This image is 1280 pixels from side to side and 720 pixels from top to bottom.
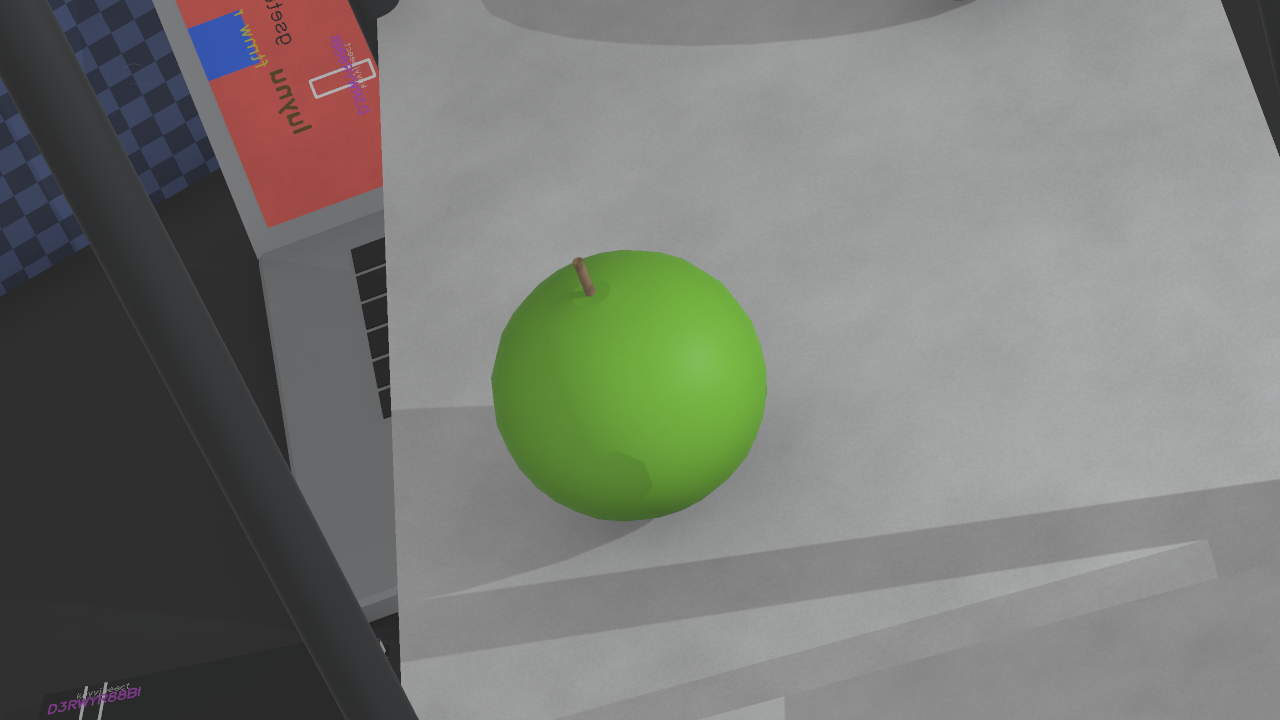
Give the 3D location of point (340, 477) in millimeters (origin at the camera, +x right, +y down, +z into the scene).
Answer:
(-114, 45, 1292)

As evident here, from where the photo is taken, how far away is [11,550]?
4.391 feet

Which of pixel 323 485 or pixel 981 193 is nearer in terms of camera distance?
pixel 981 193

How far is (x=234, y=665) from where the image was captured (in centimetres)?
123.4

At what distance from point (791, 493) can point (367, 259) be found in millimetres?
599

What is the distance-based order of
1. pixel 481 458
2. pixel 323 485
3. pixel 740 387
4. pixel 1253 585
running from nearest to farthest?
pixel 740 387 → pixel 481 458 → pixel 1253 585 → pixel 323 485

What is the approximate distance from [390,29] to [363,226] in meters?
0.401

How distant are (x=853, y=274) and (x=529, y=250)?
3.81 inches

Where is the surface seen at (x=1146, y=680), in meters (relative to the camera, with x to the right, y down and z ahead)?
(0.163, 0.103, 1.095)

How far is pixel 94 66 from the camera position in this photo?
143.6 cm

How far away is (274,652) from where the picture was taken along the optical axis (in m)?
1.233

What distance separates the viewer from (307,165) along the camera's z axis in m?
1.403

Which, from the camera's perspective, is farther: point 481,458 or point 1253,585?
point 1253,585

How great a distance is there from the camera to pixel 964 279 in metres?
0.848

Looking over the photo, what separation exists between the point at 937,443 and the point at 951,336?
0.122 feet

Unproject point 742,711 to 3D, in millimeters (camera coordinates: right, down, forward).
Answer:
(34, 118, 1139)

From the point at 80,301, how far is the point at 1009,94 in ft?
2.123

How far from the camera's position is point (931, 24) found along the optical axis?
36.60 inches

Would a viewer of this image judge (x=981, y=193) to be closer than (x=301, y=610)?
No

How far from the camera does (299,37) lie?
138.9 centimetres

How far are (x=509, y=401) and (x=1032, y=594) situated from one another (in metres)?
0.130

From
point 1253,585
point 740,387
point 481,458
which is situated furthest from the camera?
point 1253,585

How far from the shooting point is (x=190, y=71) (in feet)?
4.564
